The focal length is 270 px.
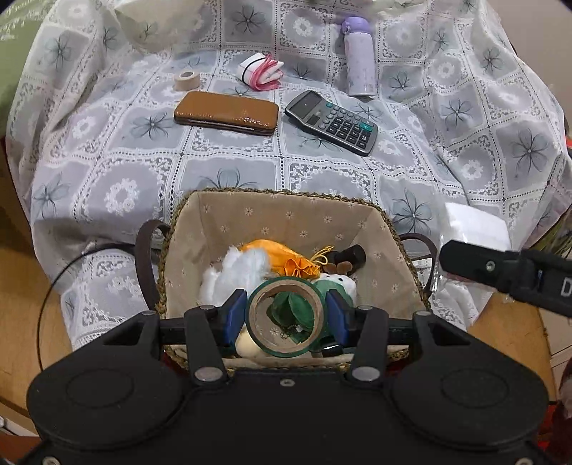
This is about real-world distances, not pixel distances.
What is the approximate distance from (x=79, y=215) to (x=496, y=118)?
2.080 feet

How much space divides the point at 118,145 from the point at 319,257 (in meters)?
0.31

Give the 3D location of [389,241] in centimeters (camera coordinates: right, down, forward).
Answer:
(11.6, 0.9, 29.0)

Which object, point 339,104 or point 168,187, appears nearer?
point 168,187

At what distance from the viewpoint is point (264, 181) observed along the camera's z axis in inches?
11.85

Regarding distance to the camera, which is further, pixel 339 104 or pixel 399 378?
pixel 339 104

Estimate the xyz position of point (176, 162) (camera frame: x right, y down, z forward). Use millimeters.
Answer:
(-135, -85, 291)

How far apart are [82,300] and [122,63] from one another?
1.712ft

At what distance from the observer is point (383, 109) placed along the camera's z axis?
1.607 feet

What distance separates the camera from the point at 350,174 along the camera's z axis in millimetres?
332

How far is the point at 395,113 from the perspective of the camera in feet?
1.62

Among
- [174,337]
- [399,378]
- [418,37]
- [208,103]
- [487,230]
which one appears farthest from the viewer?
[418,37]

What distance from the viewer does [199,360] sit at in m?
0.07

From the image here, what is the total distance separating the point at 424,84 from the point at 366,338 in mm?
593

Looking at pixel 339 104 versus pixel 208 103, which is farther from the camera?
pixel 339 104

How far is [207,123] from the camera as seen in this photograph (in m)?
0.34

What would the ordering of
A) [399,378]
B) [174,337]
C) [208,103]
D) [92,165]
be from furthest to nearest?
[208,103] > [92,165] > [174,337] > [399,378]

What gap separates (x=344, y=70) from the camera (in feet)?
1.71

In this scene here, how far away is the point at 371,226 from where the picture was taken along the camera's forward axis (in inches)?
12.40

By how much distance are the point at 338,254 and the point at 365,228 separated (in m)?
0.05

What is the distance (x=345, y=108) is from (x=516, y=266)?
0.47 meters

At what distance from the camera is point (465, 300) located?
319 mm

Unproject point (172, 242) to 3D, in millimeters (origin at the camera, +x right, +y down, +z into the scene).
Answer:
(-102, 8, 216)
